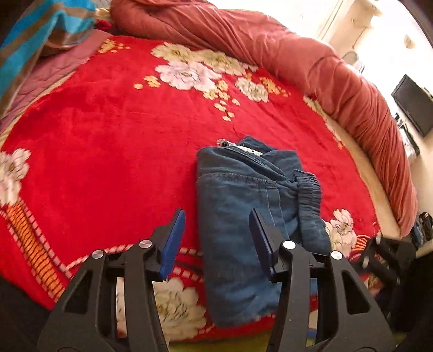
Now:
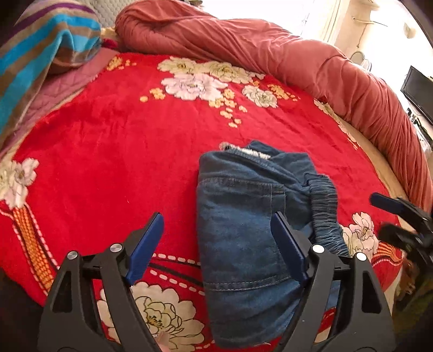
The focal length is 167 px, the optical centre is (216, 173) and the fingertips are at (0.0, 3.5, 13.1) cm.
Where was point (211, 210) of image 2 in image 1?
[213, 204]
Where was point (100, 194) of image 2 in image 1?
[98, 186]
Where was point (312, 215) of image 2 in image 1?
[299, 208]
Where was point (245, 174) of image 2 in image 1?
[243, 170]
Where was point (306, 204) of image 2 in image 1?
[294, 198]
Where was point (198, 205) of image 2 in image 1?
[199, 198]
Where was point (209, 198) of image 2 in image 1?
[211, 192]
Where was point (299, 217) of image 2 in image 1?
[288, 210]
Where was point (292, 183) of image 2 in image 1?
[282, 179]
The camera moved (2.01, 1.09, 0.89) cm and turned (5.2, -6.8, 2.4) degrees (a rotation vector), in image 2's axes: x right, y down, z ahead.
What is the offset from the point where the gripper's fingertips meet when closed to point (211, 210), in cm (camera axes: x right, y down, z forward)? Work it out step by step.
In image 1: (213, 204)
Lens distortion: small
Corrected for the turn = (213, 204) rotated by (-5.2, 6.8, -2.4) degrees = (235, 220)
Shift in x = 235 − 211 = 24 px
Pixels from centre = 235 − 216 = 19 px
Depth = (focal length × move right − pixels from centre × move ahead) / shift = (167 × 2.01 − 19 × 0.89) / 24 = (335.67 − 16.91) / 24 = 318.76 / 24 = 13.3 cm
Right of the camera = (x − centre x) × depth / focal length = (211 − 216) × 13.3 / 167 = -0.4 cm
Down from the camera = (y − centre y) × depth / focal length = (210 − 173) × 13.3 / 167 = 2.9 cm
Offset = (right, down, depth) − fingertips = (-0.4, 2.9, 13.3) − (0.0, 3.5, 13.1) = (-0.4, -0.6, 0.2) cm
Between the fingers? yes
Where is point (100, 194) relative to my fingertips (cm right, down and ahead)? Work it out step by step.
In image 1: (98, 186)
Lens distortion: too large to triangulate
Estimated depth ≈ 15.3 cm
Right of the camera ≈ -13.0 cm
Down from the camera ≈ 2.3 cm
Offset = (right, down, depth) − fingertips = (-13.0, 2.3, 15.3) − (0.0, 3.5, 13.1) = (-13.0, -1.2, 2.2) cm
Between the fingers? no
